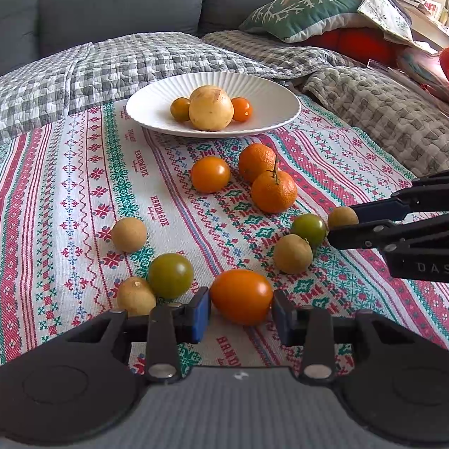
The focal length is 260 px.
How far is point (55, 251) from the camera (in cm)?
16.9
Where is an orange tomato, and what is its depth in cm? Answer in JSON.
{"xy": [211, 174], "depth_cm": 22.3}
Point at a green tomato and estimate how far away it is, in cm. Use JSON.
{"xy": [171, 275], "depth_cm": 15.6}
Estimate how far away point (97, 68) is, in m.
0.335
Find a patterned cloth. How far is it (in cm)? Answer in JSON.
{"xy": [53, 210], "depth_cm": 19.6}
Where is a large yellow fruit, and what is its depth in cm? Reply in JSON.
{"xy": [211, 108], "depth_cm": 26.4}
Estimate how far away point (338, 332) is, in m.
0.090
